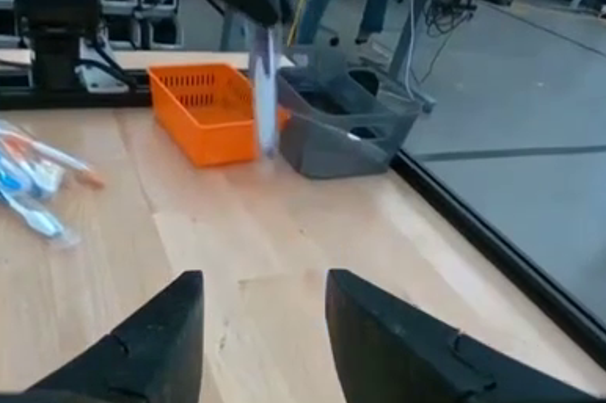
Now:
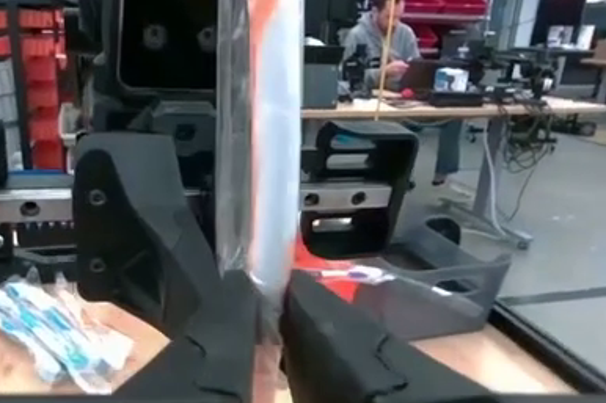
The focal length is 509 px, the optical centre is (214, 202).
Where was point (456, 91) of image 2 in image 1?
out of view
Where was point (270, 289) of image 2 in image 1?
moved
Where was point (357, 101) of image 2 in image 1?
out of view
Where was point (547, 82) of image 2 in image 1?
out of view
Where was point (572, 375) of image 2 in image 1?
[450, 211]
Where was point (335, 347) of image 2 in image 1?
on the gripper
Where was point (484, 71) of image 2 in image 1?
out of view
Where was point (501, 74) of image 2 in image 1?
out of view
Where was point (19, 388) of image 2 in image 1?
out of view
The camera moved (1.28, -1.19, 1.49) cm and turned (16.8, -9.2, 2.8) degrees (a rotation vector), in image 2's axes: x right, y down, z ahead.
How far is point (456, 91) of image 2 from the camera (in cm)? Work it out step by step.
In image 1: out of view, so can't triangulate
Depth ≈ 253.9 cm
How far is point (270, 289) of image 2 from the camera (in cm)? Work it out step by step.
In image 1: it moved, so can't triangulate
Depth ≈ 9.6 cm
